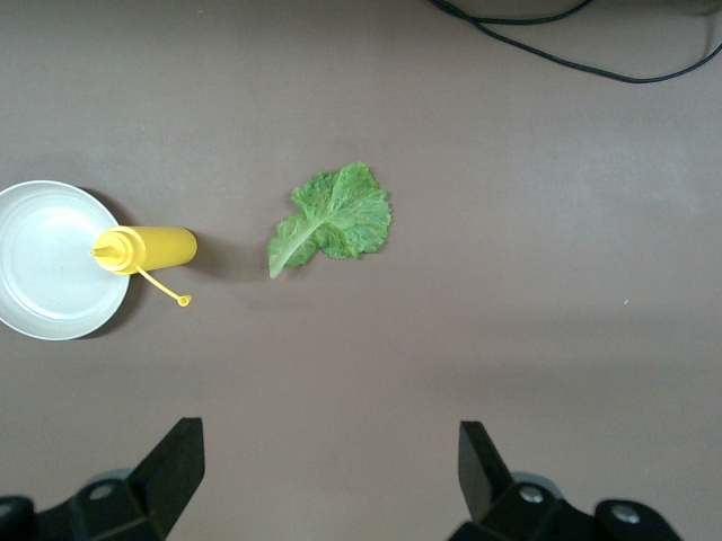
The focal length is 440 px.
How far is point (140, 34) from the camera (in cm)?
52.7
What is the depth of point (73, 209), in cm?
54.3
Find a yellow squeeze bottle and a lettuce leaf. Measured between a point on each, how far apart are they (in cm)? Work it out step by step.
Yellow squeeze bottle: pixel (126, 250), depth ≈ 40.5 cm
Lettuce leaf: pixel (342, 220), depth ≈ 53.3 cm
Gap in the image plane ≈ 19.9 cm
Depth gap = 53.3 - 40.5 = 12.8 cm
Straight-line distance = sqrt(gap in the image plane^2 + depth gap^2) = sqrt(19.9^2 + 12.8^2) = 23.7 cm
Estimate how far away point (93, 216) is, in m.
0.542
